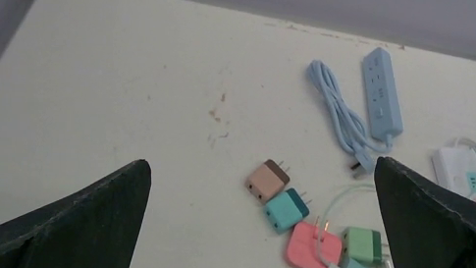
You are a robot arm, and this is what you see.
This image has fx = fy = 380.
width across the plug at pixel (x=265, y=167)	0.049 m
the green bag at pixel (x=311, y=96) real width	Can't see any green bag
